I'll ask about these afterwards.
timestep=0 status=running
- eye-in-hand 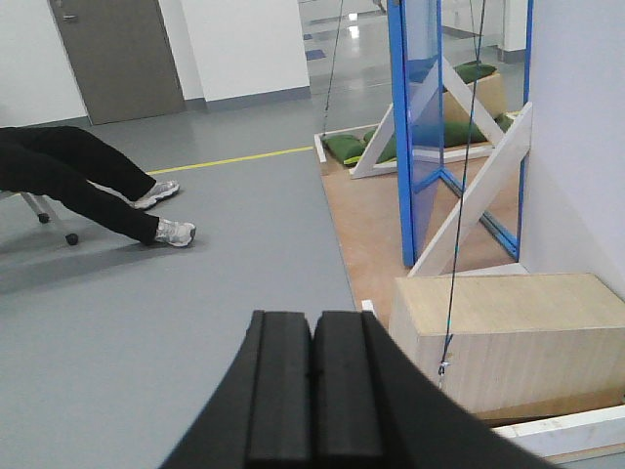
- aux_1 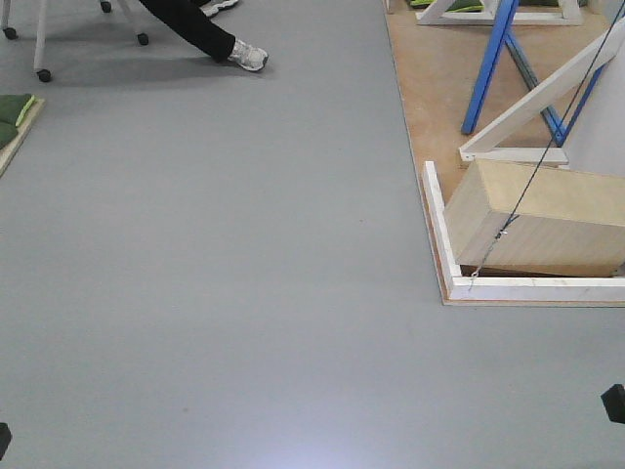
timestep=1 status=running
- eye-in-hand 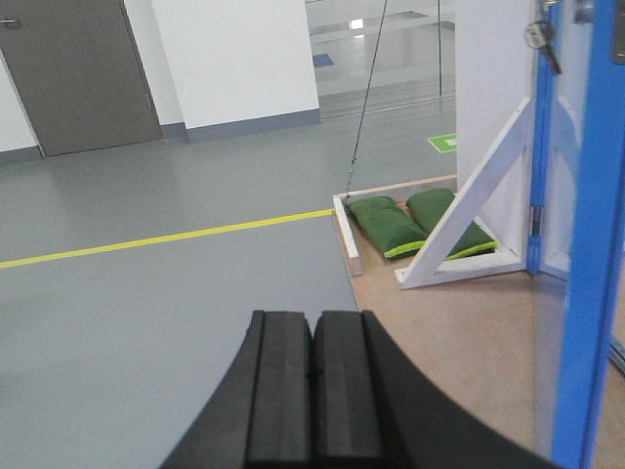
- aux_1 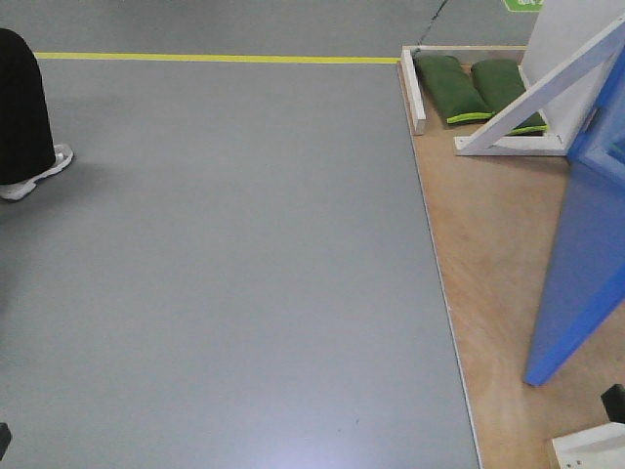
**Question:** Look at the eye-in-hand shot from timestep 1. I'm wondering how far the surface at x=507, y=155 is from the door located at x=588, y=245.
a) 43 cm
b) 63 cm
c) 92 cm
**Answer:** c

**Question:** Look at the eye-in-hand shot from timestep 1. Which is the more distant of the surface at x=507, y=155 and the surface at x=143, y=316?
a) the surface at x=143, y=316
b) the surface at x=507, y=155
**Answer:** a

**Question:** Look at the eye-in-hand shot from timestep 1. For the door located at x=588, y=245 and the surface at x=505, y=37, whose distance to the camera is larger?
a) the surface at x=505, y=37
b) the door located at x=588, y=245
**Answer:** a

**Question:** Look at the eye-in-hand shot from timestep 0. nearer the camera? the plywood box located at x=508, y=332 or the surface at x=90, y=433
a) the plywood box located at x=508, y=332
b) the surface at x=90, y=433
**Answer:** a

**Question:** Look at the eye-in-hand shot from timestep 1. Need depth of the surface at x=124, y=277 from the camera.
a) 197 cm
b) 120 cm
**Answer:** a

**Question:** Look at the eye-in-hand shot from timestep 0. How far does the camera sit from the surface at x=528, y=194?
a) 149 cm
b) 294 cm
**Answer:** a

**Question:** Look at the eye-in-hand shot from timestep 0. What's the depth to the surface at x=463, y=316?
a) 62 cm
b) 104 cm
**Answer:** b

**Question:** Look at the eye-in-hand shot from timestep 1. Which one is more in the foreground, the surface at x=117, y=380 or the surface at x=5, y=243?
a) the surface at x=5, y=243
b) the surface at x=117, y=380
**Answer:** b

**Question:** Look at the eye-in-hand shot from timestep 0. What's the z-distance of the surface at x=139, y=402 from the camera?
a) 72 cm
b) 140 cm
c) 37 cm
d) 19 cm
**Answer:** b

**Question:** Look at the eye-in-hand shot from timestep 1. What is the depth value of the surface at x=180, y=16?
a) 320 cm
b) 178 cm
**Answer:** a

